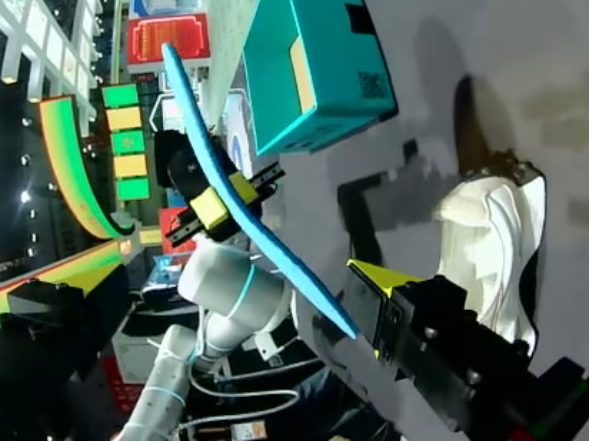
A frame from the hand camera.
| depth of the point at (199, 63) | 623.3cm |
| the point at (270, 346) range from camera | 212.1cm |
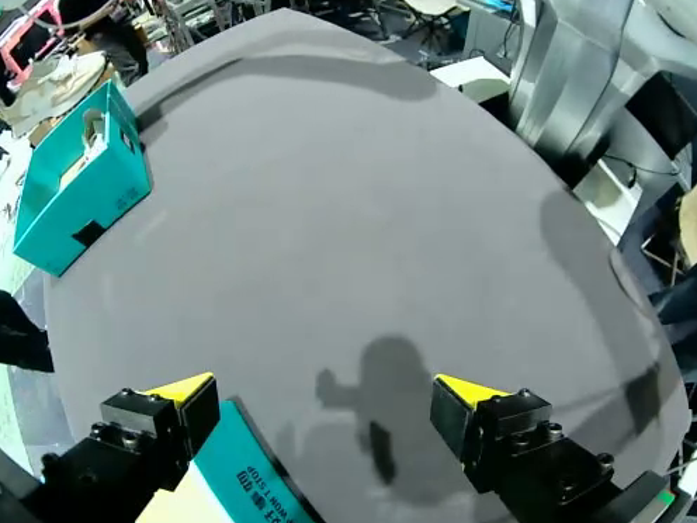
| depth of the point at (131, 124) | 49.8cm |
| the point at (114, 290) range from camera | 38.3cm |
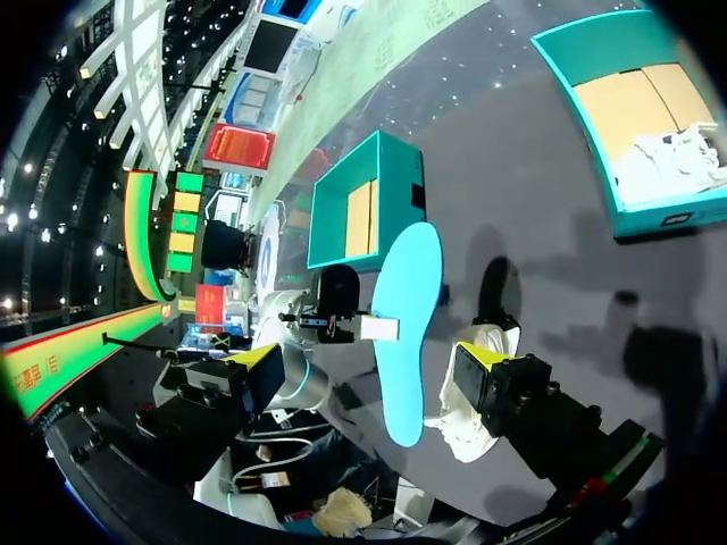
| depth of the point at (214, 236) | 593.1cm |
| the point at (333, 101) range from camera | 324.9cm |
